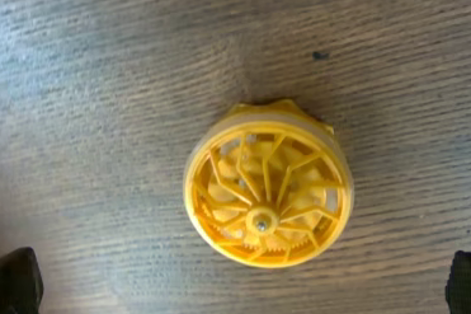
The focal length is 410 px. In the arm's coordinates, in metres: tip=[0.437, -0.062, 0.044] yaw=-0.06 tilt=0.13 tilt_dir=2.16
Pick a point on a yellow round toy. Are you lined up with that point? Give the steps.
Yellow round toy: pixel (267, 177)
Where the gripper would land: (253, 222)
Gap right in the image ≈ 0.003 m
Gap up in the image ≈ 0.011 m
Image right, in the arm's axes = (cos(yaw), sin(yaw)) = (cos(-0.06), sin(-0.06)) = (0.998, -0.060)
Image up, in the arm's axes = (-sin(yaw), cos(yaw)) = (0.060, 0.998)
Move = gap right × image right + gap up × image up = 0.003 × (0.998, -0.060) + 0.011 × (0.060, 0.998) = (0.004, 0.011) m
Target = tip + move = (0.437, -0.062) + (0.004, 0.011) = (0.441, -0.051) m
Distance to move = √(0.004² + 0.011²) = 0.012 m
Lined up (within 0.02 m)? 0.012 < 0.02, so yes
